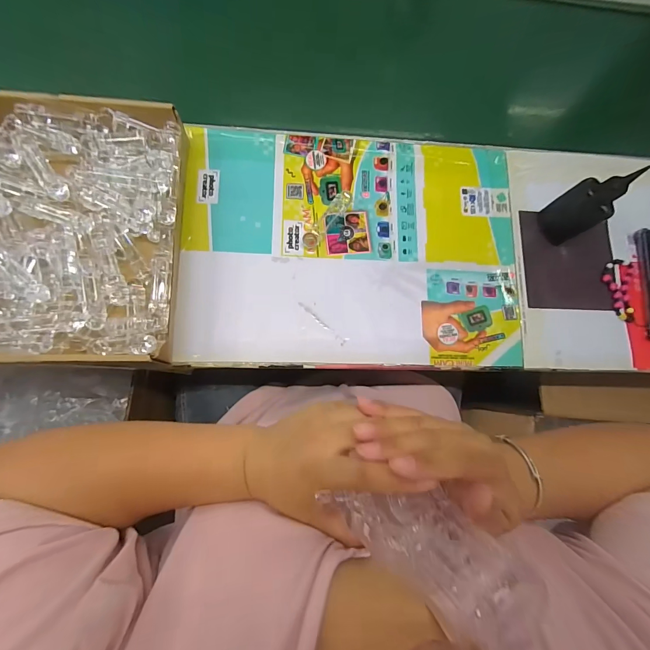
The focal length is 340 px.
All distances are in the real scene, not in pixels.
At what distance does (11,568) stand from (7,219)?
0.394 m

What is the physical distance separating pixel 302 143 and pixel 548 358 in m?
0.459

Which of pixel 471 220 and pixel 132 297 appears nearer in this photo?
pixel 132 297

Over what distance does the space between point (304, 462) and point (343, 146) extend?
1.429 ft

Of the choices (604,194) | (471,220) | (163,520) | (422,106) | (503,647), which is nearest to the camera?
(503,647)

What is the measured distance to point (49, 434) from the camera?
23.4 cm

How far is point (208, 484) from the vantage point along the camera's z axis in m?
0.264

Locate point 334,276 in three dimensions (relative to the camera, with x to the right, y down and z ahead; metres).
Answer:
(0.012, -0.066, 0.456)

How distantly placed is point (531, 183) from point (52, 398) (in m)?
0.836

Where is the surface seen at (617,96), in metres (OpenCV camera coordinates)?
(0.565, -0.441, 0.652)

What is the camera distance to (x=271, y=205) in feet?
1.521

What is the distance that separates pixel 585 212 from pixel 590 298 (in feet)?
0.438

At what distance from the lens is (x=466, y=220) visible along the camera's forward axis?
1.602ft

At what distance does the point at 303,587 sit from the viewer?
0.209 meters

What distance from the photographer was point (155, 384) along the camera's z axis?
0.552 m

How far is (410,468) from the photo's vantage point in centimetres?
20.2

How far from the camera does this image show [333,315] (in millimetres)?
446

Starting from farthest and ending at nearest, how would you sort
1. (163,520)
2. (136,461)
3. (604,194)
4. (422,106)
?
(422,106) → (604,194) → (163,520) → (136,461)

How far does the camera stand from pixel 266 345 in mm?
436

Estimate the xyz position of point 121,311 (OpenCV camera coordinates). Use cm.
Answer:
(-25.2, -1.7, 41.7)

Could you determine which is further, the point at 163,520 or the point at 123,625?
the point at 163,520

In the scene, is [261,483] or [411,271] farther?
[411,271]

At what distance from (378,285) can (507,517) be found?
0.303m
